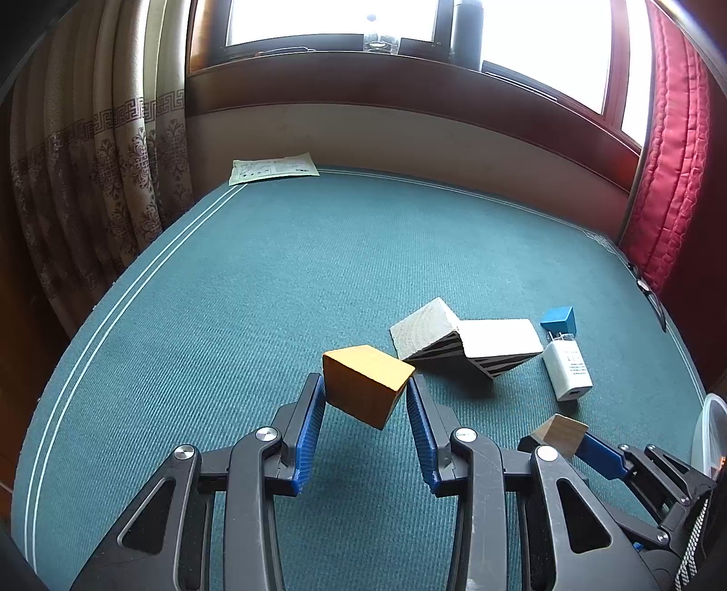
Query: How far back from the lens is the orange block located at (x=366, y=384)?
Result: That's 9.9 centimetres.
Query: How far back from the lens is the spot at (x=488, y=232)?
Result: That's 33.1 centimetres.
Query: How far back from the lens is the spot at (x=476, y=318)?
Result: That's 21.4 centimetres.
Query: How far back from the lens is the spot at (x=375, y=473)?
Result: That's 12.5 centimetres.
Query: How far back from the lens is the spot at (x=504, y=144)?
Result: That's 42.2 centimetres.
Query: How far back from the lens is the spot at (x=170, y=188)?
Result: That's 48.4 centimetres.
